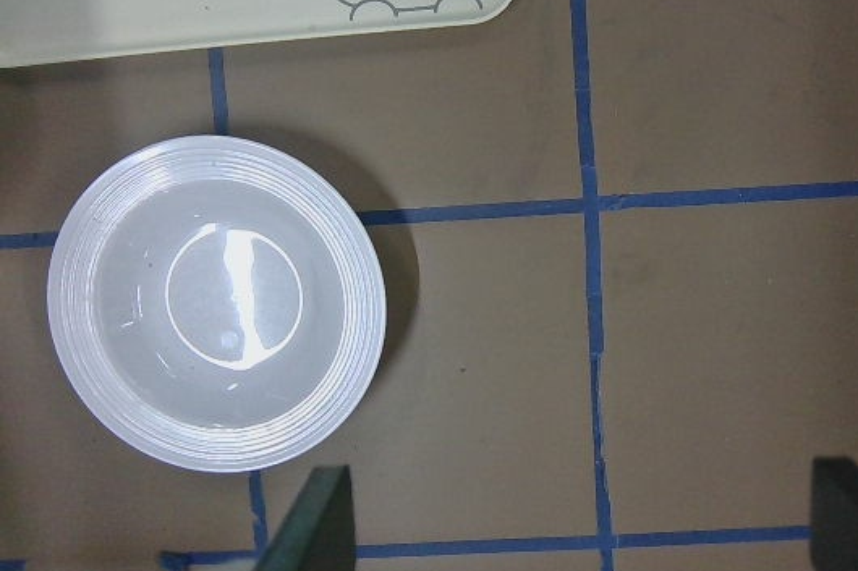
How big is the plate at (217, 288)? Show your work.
Physical span ≈ 22.0 cm
Edges: (49, 304), (384, 304)
Apparent span = 384 - 49 = 335 px
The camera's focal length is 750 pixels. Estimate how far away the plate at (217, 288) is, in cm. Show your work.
Depth = focal length * physical span / apparent span = 750 * 22.0 / 335 = 49.3 cm
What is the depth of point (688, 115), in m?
0.499
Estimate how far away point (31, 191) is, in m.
0.520
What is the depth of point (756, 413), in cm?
52.2
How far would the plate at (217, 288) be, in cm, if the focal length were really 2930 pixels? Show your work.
Depth = focal length * physical span / apparent span = 2930 * 22.0 / 335 = 192.4 cm
